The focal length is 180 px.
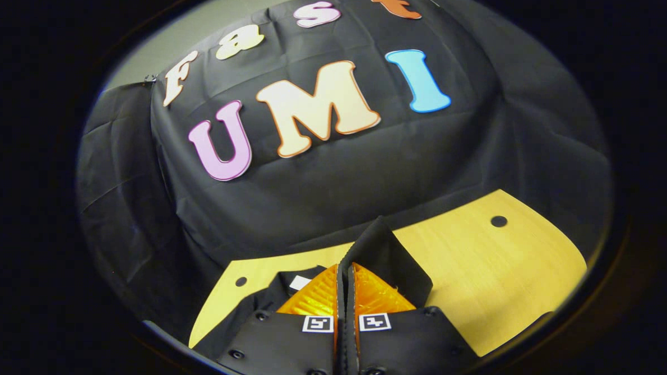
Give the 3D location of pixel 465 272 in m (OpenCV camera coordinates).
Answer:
(0.280, 0.197, 0.276)

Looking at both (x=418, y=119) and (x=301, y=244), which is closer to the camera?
(x=418, y=119)

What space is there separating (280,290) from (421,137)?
2.236 ft

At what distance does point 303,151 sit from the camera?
1.922ft

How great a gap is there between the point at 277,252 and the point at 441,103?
92.6 cm

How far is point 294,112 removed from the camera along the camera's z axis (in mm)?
552

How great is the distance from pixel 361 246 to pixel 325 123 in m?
0.506

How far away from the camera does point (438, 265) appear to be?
0.331 m

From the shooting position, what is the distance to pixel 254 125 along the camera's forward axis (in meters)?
0.564

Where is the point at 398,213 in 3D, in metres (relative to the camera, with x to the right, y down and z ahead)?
(0.239, 0.104, 0.645)

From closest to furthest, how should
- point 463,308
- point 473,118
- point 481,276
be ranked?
point 463,308, point 481,276, point 473,118

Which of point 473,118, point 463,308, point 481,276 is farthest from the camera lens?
point 473,118

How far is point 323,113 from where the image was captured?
55.1 centimetres

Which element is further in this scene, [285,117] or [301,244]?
[301,244]

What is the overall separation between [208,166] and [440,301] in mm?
857

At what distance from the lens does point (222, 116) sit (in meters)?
0.549

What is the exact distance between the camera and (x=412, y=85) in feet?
1.674

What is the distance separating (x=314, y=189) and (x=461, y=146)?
581 millimetres

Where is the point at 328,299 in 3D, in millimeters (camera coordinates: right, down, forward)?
(-3, 69, 83)

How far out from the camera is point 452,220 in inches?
17.73

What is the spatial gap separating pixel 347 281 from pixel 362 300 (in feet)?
0.087

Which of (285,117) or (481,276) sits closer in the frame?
(481,276)

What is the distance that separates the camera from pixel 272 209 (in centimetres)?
64.9
